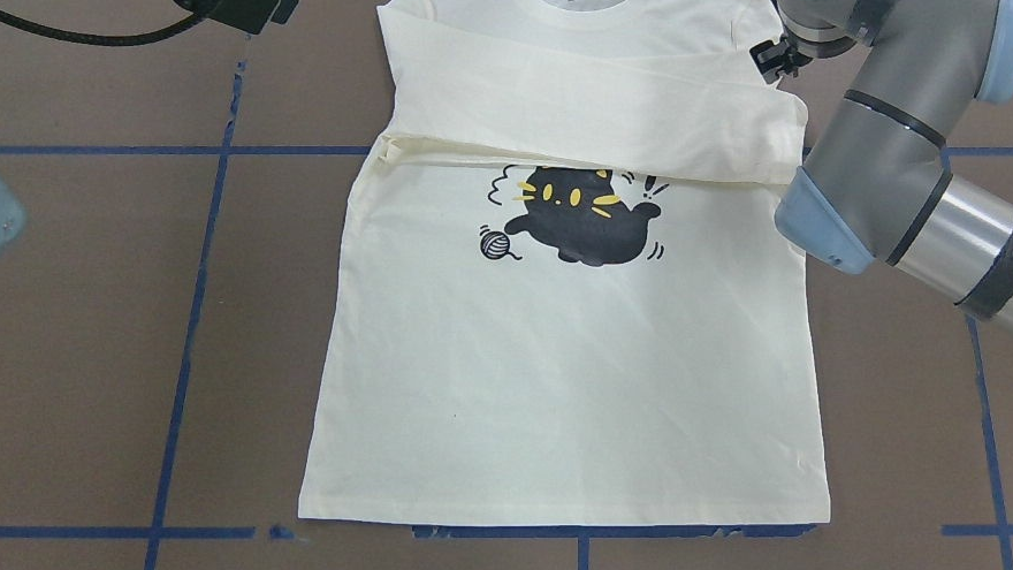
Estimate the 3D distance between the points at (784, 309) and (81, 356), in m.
0.715
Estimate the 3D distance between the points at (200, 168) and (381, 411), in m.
0.350
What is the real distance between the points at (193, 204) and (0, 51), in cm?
32.4
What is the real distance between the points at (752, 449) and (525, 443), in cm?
22.1
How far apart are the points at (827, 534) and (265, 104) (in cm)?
75.4
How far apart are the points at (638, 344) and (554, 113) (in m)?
0.279
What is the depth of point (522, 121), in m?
0.902
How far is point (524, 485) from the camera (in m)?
0.767
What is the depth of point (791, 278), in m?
0.845
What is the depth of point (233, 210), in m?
0.867
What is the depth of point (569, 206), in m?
0.871
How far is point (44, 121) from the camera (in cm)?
90.1
